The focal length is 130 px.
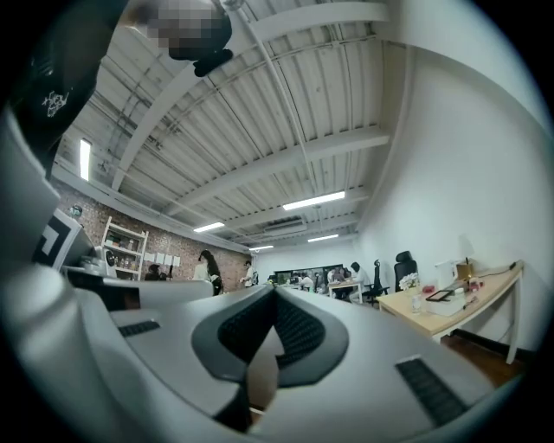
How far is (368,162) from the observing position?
87.79 inches

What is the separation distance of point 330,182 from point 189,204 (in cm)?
331.4

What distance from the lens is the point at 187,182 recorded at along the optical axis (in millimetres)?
2463

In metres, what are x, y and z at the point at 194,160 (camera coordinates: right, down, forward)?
(-1.464, -1.051, 1.974)

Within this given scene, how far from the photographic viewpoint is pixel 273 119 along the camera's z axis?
152.6cm

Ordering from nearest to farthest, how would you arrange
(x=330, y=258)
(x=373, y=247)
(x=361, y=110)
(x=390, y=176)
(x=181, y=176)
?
(x=361, y=110), (x=390, y=176), (x=181, y=176), (x=373, y=247), (x=330, y=258)

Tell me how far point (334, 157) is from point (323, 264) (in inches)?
158.09

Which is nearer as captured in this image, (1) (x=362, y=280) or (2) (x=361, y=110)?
(2) (x=361, y=110)

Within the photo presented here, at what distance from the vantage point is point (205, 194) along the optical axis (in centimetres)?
243.8

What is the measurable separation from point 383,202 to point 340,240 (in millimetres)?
2798

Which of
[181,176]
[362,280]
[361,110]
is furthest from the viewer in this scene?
[362,280]

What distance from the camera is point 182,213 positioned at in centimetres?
344.2

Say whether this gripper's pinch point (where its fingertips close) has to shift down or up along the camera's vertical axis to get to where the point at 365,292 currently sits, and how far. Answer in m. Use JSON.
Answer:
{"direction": "down", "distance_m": 1.695}

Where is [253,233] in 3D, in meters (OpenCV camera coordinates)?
(-0.935, 0.550, 5.110)

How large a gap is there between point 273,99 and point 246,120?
46.3 centimetres

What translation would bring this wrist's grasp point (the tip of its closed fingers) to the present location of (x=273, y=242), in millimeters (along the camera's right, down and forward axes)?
(-144, 951, 5420)

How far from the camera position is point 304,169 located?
7.915ft

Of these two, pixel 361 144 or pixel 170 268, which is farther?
pixel 170 268

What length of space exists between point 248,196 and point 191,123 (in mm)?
2008

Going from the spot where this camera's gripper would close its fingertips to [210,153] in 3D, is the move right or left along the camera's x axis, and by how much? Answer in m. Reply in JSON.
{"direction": "left", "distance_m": 1.098}

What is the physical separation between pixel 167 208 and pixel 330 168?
425.7 centimetres

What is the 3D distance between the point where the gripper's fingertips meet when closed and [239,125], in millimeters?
2045

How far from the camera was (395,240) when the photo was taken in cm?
208.1

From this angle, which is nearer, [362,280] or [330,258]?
[362,280]

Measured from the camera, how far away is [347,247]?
468.4cm

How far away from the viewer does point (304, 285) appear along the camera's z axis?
4.38m

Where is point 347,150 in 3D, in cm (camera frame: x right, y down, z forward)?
(104.7, -101.2, 165.1)
